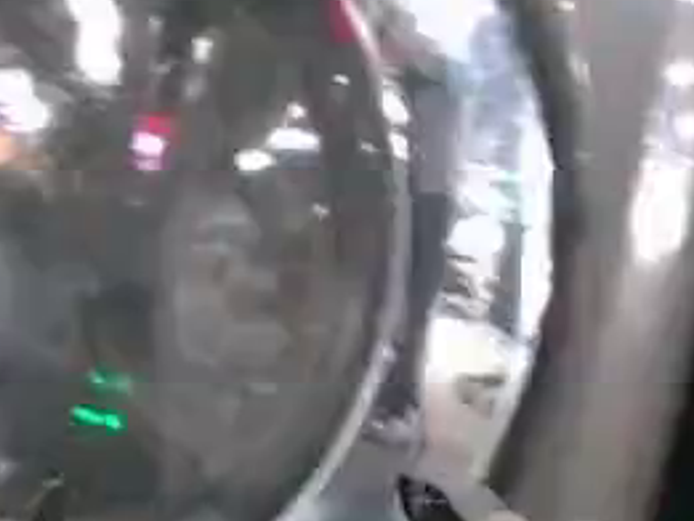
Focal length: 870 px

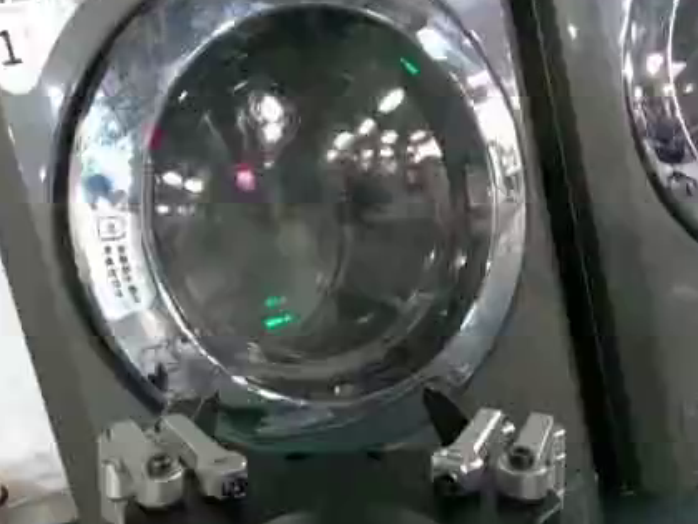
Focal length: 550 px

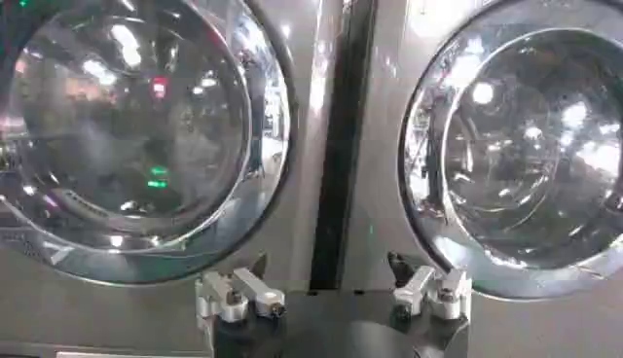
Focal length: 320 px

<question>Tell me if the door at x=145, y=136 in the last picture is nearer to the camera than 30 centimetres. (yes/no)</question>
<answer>No</answer>
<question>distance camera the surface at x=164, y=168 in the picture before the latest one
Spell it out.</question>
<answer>Sixty-three centimetres</answer>
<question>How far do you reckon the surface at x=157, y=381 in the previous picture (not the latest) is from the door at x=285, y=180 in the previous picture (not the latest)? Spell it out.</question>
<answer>Twenty-nine centimetres</answer>
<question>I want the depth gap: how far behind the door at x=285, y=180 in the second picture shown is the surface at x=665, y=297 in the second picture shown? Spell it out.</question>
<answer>Twenty-one centimetres</answer>
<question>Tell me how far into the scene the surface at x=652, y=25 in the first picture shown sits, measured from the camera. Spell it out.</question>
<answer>Forty-six centimetres</answer>
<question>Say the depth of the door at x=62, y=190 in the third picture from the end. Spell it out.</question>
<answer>Forty-nine centimetres</answer>
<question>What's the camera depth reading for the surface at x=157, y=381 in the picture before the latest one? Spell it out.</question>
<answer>Fifty-seven centimetres</answer>
